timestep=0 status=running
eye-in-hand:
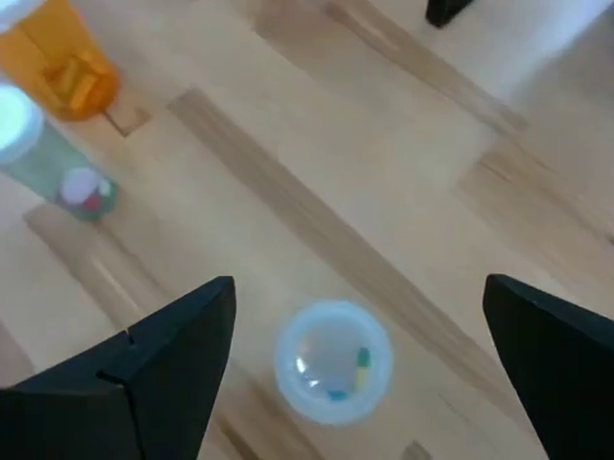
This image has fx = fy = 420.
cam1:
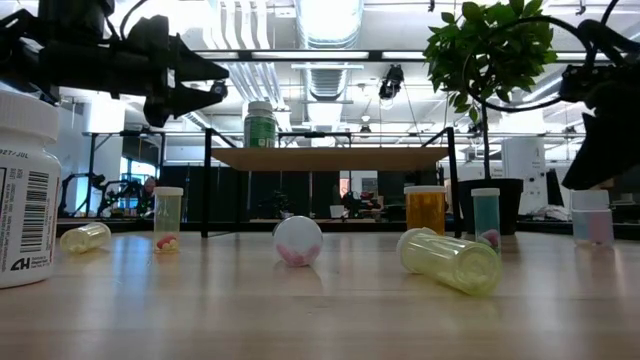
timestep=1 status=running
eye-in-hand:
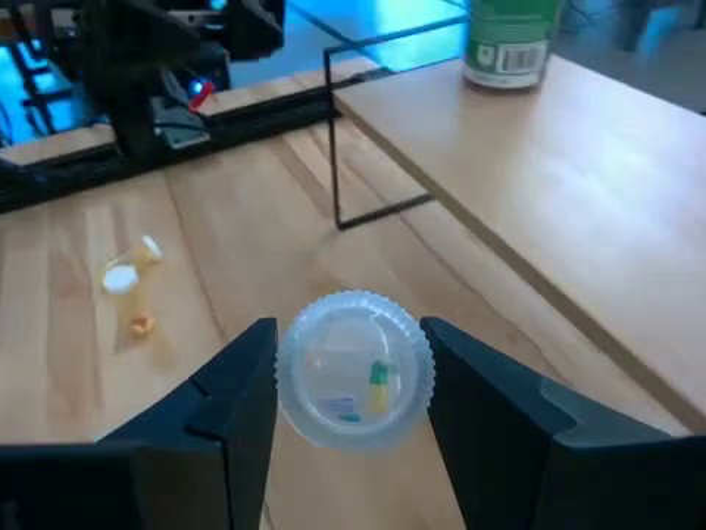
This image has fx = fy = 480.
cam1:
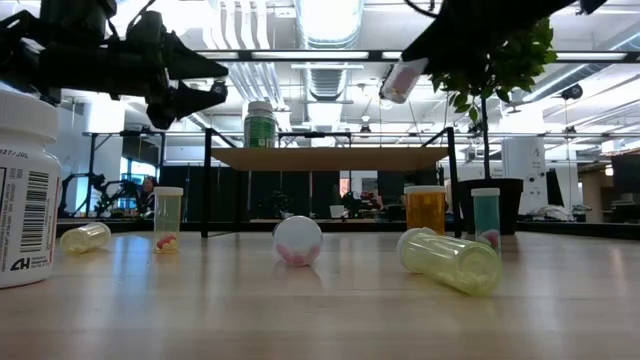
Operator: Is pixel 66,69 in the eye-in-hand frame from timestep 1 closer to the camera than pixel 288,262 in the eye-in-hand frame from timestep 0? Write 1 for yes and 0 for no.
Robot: 0
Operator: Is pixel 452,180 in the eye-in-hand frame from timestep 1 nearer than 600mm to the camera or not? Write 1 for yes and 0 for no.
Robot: 1
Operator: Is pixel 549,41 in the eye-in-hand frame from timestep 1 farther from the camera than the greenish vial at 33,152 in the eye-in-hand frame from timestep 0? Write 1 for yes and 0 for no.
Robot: 1
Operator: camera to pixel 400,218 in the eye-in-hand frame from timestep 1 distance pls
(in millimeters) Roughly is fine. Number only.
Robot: 503
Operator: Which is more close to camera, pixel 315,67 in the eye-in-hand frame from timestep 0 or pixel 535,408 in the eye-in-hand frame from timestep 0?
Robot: pixel 535,408 in the eye-in-hand frame from timestep 0
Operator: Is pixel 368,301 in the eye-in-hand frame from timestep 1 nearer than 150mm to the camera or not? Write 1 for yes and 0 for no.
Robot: 1
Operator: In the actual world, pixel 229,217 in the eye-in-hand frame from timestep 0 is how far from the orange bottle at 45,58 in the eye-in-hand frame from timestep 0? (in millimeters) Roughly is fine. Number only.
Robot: 100
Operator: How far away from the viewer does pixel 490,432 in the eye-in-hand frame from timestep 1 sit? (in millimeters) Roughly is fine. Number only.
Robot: 78
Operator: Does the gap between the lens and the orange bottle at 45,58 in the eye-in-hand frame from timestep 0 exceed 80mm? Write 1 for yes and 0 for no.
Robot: 1
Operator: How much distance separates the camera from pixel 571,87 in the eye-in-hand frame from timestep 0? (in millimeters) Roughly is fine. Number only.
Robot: 202
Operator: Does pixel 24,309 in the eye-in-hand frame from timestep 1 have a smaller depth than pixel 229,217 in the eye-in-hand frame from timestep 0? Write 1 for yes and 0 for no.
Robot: 0
